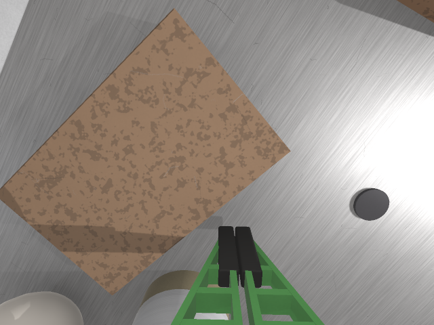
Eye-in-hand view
Q: Say whether the box located at (144, 158) sits closer to the lens than the surface at (386, 194) does.
A: Yes
Q: Need the farther of the surface at (403, 16) and the surface at (395, 277) from the camera.
A: The farther one is the surface at (395, 277).
Q: Say whether the coin located at (371, 203) is located less than 0.3 metres from the camera that shot this.
A: Yes
